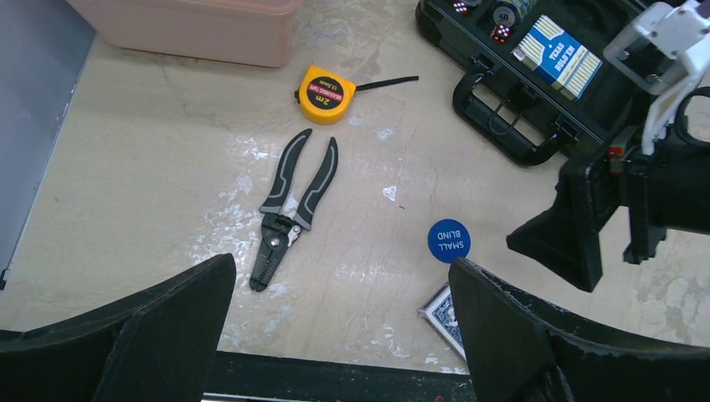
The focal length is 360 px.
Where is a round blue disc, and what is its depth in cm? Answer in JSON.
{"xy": [450, 238], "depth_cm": 39.9}
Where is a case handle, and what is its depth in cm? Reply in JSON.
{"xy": [528, 154], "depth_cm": 42.2}
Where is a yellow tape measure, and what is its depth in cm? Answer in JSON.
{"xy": [326, 91], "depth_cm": 39.4}
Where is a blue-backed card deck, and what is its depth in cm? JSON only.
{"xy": [437, 310], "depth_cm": 36.2}
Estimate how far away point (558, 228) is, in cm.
26.1
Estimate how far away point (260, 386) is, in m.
0.340
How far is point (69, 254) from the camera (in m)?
0.333
